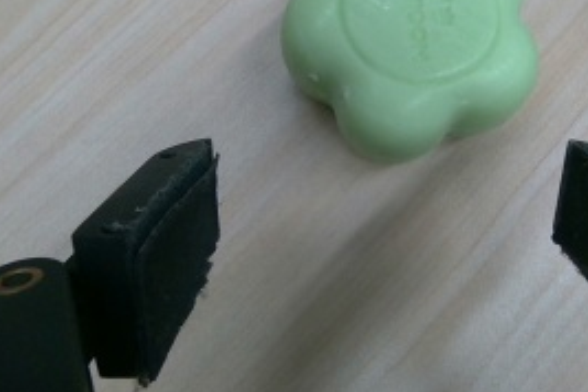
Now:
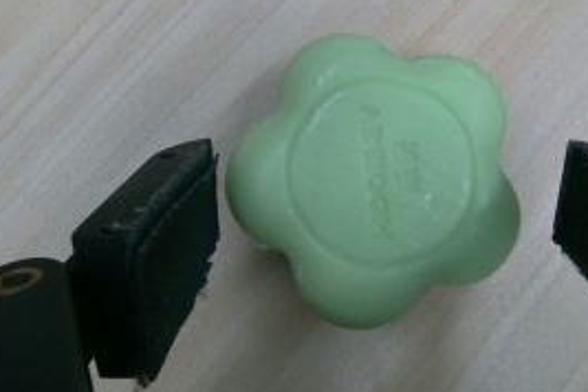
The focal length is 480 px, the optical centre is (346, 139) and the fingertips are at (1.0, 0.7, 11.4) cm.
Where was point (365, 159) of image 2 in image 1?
out of view
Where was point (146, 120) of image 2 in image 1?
[200, 11]
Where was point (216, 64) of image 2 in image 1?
out of view
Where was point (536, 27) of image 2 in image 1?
out of view
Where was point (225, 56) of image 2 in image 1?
out of view
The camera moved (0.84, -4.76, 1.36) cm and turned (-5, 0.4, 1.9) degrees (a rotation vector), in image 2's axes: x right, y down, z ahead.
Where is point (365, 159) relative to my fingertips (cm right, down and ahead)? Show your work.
In image 1: out of view, so can't triangulate
Depth ≈ 9.6 cm
Right of the camera = (x - centre x) × depth / focal length = (365 - 346) × 9.6 / 480 = 0.4 cm
Down from the camera = (y - centre y) × depth / focal length = (159 - 139) × 9.6 / 480 = 0.4 cm
Offset = (right, down, depth) - fingertips = (0.4, 0.4, 9.6) - (1.0, 0.7, 11.4) = (-0.6, -0.3, -1.8) cm
Between the fingers? yes
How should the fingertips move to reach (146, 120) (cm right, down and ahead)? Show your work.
In image 1: (200, 11)
Lens distortion: small
Without the rotation = (200, 11) rotated by (5, -0.4, -1.9) degrees = (187, -30)
Disparity in y = -30 - 120 = -150 px
Pixels from centre = -30 - 139 = -169 px
Depth = (focal length × move down - pixels from centre × move ahead) / disparity = (480 × (-4.76) - (-169) × 1.36) / (-150) = (-2284.8 - (-229.84)) / (-150) = -2054.96 / (-150) = 13.7 cm
Right of the camera = (x - centre x) × depth / focal length = (146 - 346) × 13.7 / 480 = -5.7 cm
Down from the camera = (y - centre y) × depth / focal length = (120 - 139) × 13.7 / 480 = -0.5 cm
Offset = (right, down, depth) - fingertips = (-5.7, -0.5, 13.7) - (1.0, 0.7, 11.4) = (-6.7, -1.2, 2.3) cm
Between the fingers? no
